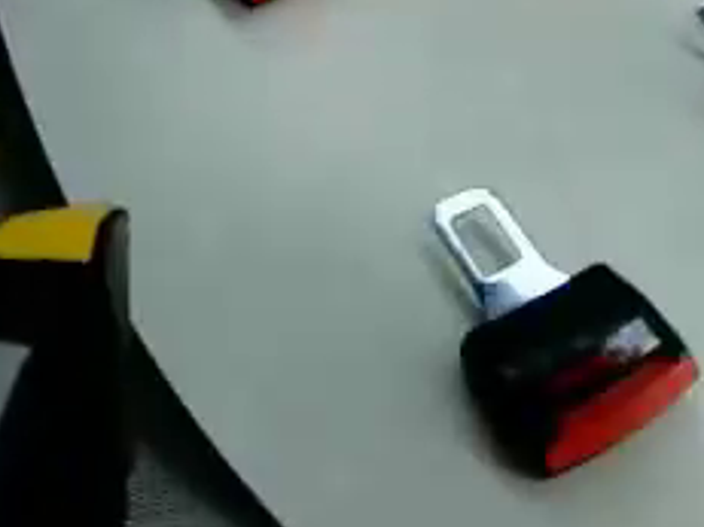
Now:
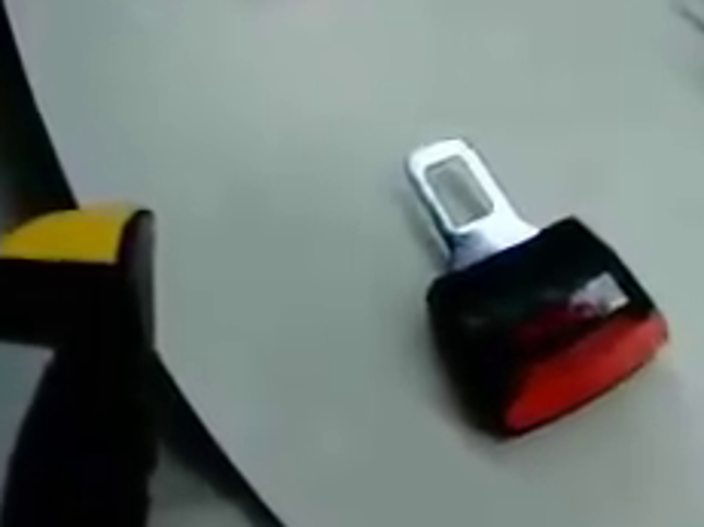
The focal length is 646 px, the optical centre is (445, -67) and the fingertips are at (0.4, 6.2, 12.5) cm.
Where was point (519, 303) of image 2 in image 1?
[553, 351]
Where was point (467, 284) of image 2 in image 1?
[501, 335]
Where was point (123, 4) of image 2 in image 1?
[130, 48]
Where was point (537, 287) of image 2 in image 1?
[571, 336]
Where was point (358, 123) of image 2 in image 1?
[374, 168]
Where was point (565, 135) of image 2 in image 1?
[580, 176]
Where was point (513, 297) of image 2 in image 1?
[547, 346]
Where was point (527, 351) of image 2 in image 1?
[562, 398]
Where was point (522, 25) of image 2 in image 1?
[536, 68]
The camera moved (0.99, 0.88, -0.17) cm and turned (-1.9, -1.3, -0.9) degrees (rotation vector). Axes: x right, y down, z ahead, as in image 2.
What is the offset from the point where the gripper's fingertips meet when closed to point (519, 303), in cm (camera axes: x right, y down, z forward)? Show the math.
Same point in image 1: (553, 351)
Lens distortion: too large to triangulate
Depth by eye: about 13.3 cm
Right of the camera: about 1.7 cm
Down from the camera: about 8.7 cm
From the fingertips = (right, down, depth) - fingertips = (1.7, 8.7, 13.3) - (0.4, 6.2, 12.5) = (1.3, 2.5, 0.8) cm
Between the fingers? no
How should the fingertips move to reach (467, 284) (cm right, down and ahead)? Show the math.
Same point in image 1: (501, 335)
Lens distortion: too large to triangulate
Depth by eye: about 14.0 cm
Right of the camera: about 0.5 cm
Down from the camera: about 8.5 cm
From the fingertips = (right, down, depth) - fingertips = (0.5, 8.5, 14.0) - (0.4, 6.2, 12.5) = (0.1, 2.3, 1.5) cm
Between the fingers? no
